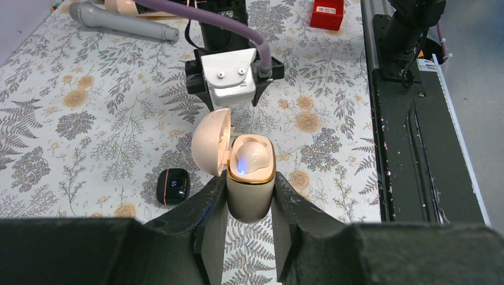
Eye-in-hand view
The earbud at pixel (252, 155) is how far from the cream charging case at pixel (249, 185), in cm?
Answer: 1.4 cm
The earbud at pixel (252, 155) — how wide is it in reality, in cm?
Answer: 1.4 cm
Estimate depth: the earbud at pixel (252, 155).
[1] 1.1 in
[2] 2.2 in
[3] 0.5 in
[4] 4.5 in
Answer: [4] 4.5 in
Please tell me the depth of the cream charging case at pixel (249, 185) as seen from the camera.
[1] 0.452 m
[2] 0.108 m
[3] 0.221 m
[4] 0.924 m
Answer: [2] 0.108 m
